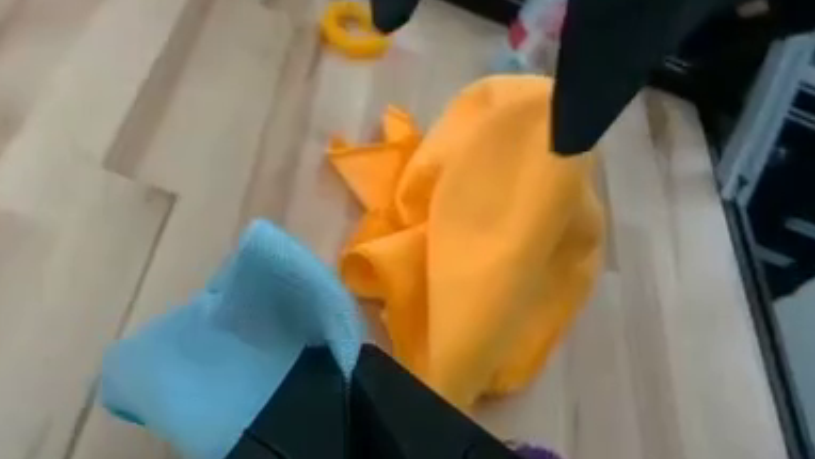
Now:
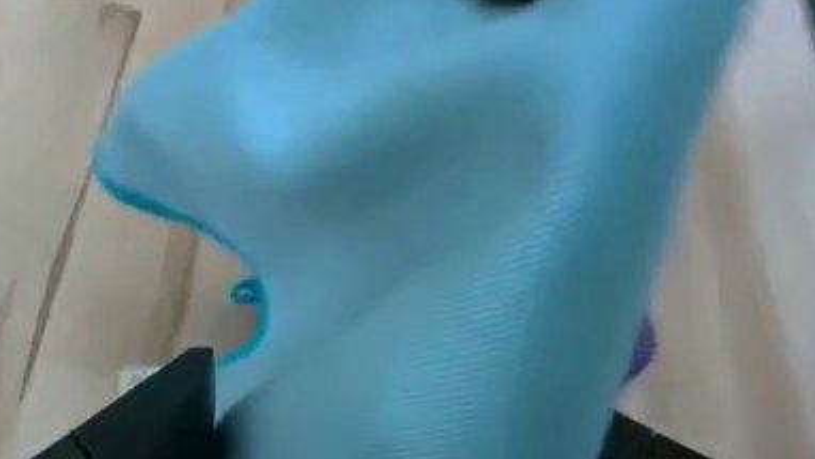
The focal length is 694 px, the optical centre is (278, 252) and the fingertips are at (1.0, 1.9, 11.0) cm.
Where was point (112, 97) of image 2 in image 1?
[147, 264]
